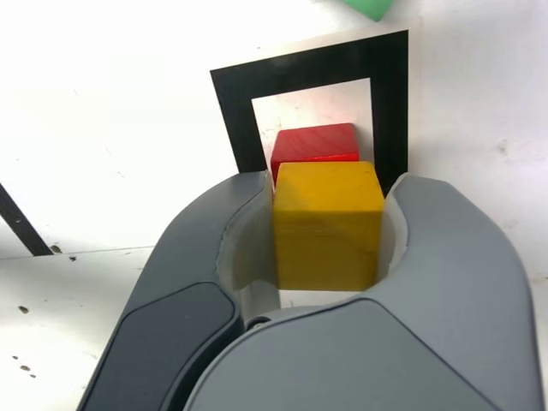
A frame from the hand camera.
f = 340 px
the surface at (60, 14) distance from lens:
17 centimetres
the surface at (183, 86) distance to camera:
18 centimetres
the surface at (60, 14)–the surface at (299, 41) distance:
12 centimetres
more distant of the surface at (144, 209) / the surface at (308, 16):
the surface at (144, 209)
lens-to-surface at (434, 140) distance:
18 centimetres
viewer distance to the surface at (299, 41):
16 centimetres
